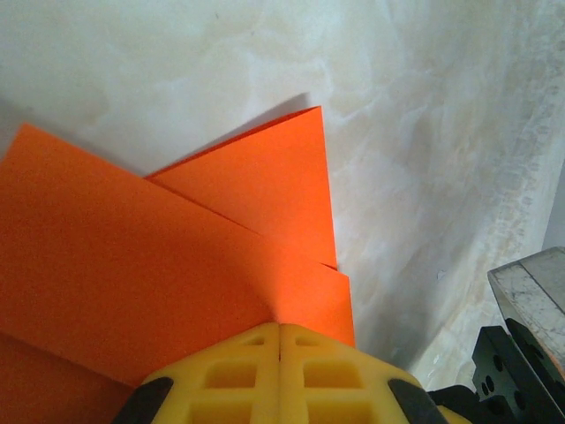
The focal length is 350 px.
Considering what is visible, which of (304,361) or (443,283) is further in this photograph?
(443,283)

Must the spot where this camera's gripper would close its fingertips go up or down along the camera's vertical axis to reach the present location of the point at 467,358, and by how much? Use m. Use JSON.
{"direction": "down", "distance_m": 0.091}

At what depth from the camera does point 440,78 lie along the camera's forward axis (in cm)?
13.5

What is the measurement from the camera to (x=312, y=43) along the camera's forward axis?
0.081m

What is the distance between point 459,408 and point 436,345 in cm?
9.0

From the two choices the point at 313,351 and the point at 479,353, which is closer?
the point at 313,351

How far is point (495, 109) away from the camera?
19.5 cm

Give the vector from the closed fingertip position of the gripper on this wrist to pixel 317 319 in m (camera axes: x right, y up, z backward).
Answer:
(0.011, 0.003, -0.010)

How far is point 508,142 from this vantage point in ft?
0.766

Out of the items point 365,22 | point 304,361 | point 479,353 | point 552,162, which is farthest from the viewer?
point 552,162

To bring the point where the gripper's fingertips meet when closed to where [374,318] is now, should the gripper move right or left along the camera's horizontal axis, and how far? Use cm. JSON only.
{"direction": "right", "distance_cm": 3.9}

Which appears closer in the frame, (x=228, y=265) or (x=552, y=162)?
(x=228, y=265)

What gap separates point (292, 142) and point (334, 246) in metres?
0.037

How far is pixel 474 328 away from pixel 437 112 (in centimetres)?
23.2

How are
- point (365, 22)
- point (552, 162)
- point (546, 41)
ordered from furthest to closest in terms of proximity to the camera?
point (552, 162) > point (546, 41) > point (365, 22)

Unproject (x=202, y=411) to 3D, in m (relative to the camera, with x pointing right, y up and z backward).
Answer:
(-0.013, -0.034, -0.060)

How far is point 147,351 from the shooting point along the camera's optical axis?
0.218ft

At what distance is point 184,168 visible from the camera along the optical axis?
2.49 inches

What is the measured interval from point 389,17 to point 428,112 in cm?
4.5

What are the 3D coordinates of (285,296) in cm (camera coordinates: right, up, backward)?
(0.2, -2.1, -9.0)

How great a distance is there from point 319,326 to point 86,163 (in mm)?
79

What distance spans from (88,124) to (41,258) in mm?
21

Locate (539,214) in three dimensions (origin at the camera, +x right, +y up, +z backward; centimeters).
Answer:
(32.4, 0.1, -42.3)

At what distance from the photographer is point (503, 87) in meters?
0.197

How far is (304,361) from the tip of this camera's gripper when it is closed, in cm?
2.3

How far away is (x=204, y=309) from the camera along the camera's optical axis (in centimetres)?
7.3

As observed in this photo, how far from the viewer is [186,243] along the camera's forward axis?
67 millimetres
